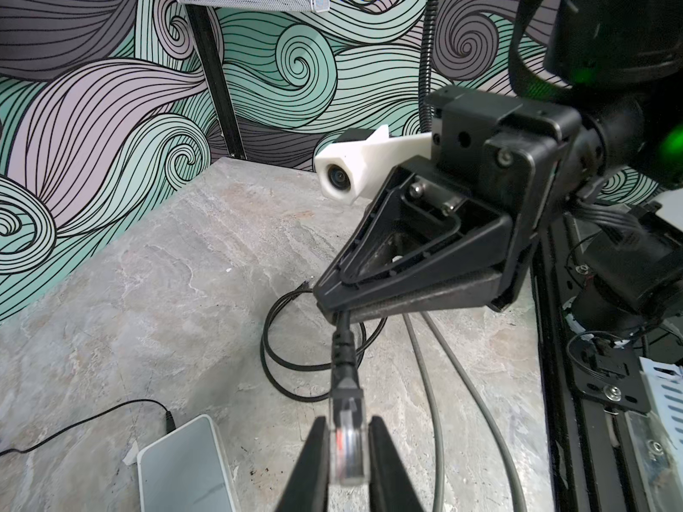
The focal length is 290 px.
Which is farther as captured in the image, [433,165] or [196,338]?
[196,338]

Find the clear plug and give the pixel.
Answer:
(346, 447)

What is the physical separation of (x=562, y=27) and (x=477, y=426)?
1.037ft

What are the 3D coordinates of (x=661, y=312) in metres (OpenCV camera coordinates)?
(0.302, 0.050, 0.267)

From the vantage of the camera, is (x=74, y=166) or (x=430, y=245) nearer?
(x=430, y=245)

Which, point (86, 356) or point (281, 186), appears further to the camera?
point (281, 186)

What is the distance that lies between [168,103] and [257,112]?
191 mm

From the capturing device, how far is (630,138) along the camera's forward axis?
0.143m

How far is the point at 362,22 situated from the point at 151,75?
420mm

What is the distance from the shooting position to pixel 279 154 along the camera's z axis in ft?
2.557

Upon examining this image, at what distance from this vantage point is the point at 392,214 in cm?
14.5

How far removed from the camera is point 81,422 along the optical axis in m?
0.317

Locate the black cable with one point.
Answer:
(342, 350)

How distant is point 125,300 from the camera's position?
437 mm

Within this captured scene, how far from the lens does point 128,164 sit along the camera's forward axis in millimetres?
569

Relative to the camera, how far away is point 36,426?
31.7 cm

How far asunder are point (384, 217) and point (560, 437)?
32.1cm

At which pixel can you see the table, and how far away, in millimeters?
[140,288], 452 millimeters

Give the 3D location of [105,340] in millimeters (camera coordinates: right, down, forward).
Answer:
(-321, 107, 391)

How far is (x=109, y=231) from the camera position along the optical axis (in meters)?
0.555
